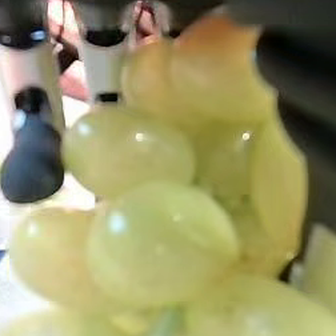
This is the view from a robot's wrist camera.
Estimate how far from the lens pixel column 215, row 55 is.
9.6 centimetres
Estimate how far from the lens pixel column 223, row 331 is.
7.6 centimetres
Estimate how far from the lens pixel column 179, row 67 is.
10.4 centimetres
Estimate how far from the lens pixel column 11, row 103 is.
12.8 centimetres
Estimate how far from the lens pixel column 31, row 70 is.
12.6 centimetres
Estimate how far from the lens pixel column 188, row 255 is.
8.0 centimetres
